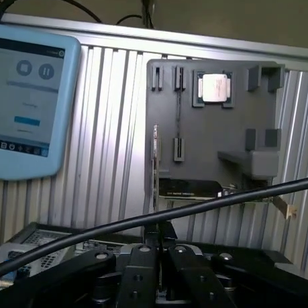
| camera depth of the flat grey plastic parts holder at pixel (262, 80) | 43.1 cm |
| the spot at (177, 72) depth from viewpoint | 40.5 cm |
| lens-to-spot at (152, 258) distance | 10.5 cm |
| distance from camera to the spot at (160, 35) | 42.5 cm |
